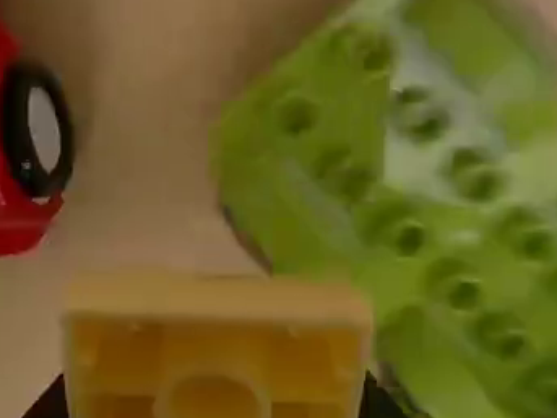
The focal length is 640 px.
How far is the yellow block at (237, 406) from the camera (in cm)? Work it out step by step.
Actual size ≈ 3.3 cm
Edge pixels: (69, 406), (358, 406)
Size in pixels = 358 − 69 = 289 px
Distance from the camera = focal length × actual size ÷ size in pixels = 640 × 3.3 ÷ 289 = 7.3 cm
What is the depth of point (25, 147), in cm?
11.5
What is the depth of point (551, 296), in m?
0.118
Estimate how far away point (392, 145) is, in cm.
11.0
